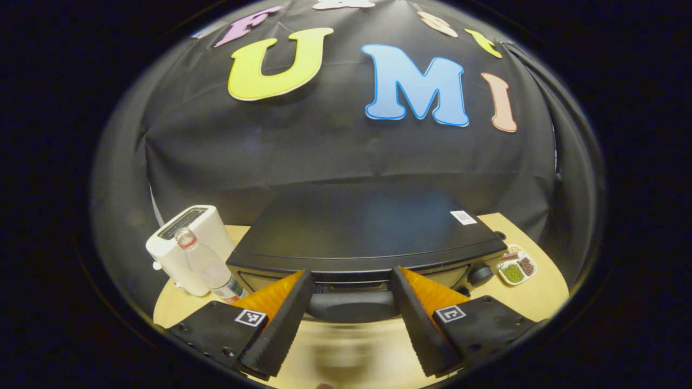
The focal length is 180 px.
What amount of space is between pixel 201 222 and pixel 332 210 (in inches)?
13.02

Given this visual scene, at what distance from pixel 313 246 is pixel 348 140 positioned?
35.1cm

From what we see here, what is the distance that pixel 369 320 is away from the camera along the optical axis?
129mm

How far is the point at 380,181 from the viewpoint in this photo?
496 mm

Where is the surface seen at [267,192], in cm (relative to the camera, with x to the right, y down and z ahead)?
(-24.5, -2.0, 49.3)

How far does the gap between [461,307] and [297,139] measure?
0.486 metres

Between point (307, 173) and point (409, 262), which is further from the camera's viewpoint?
point (307, 173)

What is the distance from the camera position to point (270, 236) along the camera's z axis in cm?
20.1

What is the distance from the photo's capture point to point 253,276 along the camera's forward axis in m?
0.157

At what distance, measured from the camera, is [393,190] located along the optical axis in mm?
322

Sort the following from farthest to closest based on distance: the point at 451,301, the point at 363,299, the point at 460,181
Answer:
the point at 460,181
the point at 363,299
the point at 451,301

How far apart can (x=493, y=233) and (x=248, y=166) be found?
1.933 ft

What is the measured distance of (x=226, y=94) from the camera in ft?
1.095

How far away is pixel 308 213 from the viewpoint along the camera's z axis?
25.3 cm

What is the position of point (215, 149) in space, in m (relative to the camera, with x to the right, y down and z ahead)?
(-0.416, -0.173, 0.408)

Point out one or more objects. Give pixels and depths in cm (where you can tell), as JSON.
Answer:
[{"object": "desk", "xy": [541, 286]}, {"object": "electric oven", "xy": [368, 233], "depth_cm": 20.1}]

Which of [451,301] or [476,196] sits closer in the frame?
[451,301]

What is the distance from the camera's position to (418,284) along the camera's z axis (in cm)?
10.6
